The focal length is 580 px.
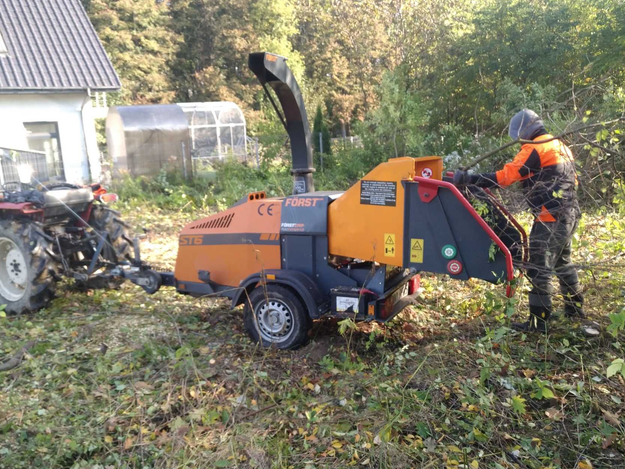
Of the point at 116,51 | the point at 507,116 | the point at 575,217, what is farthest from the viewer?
the point at 116,51

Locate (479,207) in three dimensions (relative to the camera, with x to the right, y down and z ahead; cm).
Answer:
(131, -21, 459)

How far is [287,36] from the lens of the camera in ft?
91.3

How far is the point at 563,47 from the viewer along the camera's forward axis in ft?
42.0

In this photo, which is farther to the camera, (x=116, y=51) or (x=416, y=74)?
(x=116, y=51)

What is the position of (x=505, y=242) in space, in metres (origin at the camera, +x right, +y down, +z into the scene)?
(1.60, 0.07, 4.87)

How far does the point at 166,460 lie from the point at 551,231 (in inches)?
137

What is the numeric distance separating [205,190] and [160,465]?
11203 millimetres

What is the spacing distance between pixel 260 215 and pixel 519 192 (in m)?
2.26

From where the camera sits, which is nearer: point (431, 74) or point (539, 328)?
point (539, 328)

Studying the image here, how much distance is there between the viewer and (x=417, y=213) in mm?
4470

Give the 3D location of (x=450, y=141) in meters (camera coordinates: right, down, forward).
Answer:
(2.91, -1.95, 12.41)

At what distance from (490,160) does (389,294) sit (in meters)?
2.43

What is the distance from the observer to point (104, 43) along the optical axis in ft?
79.5

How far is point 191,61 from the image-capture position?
2788 centimetres

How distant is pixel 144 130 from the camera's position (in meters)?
15.3

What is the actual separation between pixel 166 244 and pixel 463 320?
5.72 meters

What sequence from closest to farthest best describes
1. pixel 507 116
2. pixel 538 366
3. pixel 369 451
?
1. pixel 369 451
2. pixel 538 366
3. pixel 507 116

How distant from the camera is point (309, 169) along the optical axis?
18.8ft

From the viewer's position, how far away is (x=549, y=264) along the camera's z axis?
4877 mm

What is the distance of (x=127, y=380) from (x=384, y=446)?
2.23 meters

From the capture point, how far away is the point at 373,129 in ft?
47.7
